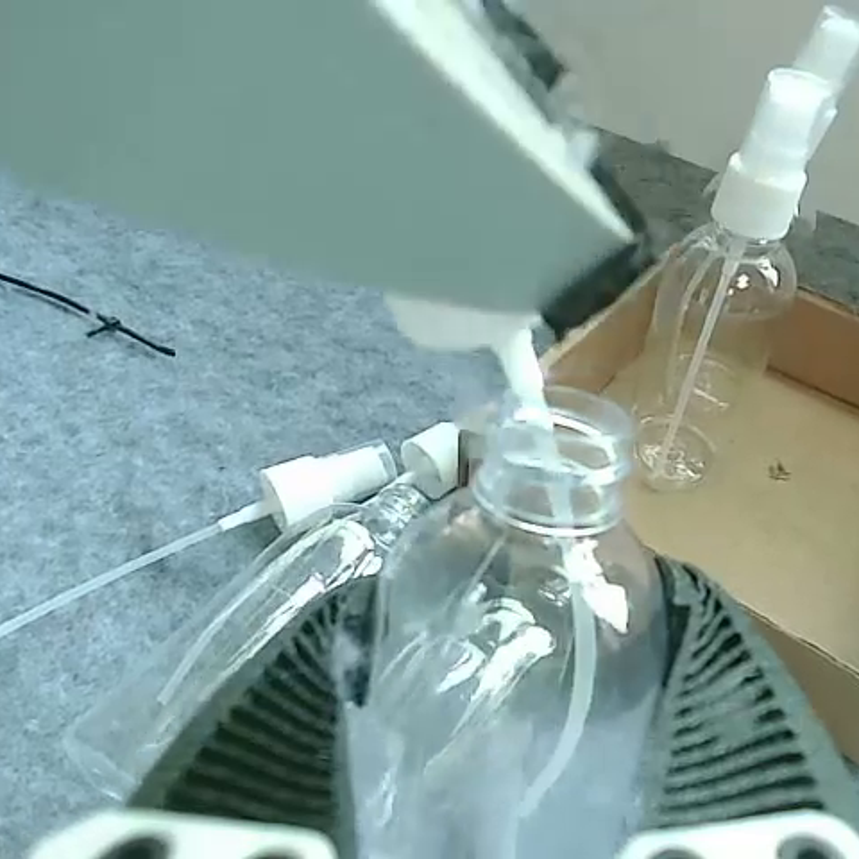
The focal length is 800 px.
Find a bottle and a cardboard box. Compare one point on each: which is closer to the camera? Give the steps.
Bottle: at (727, 281), depth ~ 24.1 cm
Cardboard box: at (854, 518), depth ~ 29.4 cm
Compare the depths: 24.1 < 29.4
Closer to the camera: bottle
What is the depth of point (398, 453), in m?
0.30
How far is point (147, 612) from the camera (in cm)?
24.2
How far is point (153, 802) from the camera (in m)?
0.07
